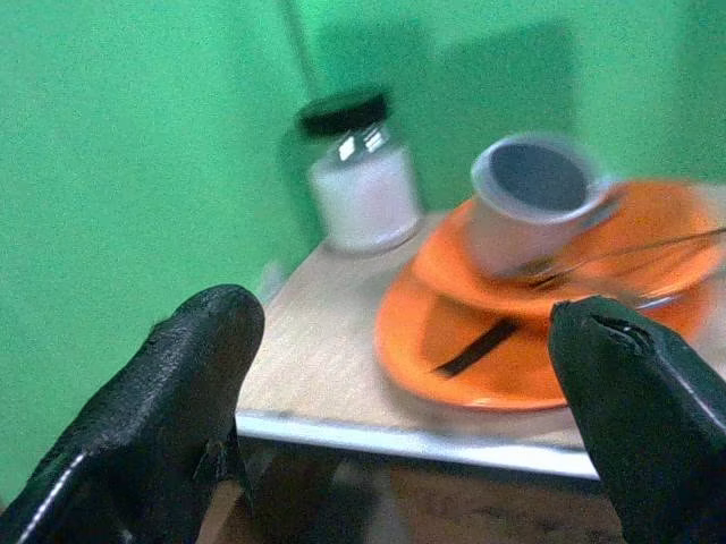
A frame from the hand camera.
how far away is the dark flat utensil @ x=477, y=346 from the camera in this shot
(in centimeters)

32.0cm

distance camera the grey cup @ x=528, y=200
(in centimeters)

34.2cm

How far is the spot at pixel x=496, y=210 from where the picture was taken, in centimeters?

31.3cm

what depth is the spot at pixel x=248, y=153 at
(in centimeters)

45.0cm

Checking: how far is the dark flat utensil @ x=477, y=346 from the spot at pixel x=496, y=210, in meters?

0.094m

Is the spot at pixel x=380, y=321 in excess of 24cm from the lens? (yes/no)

Yes

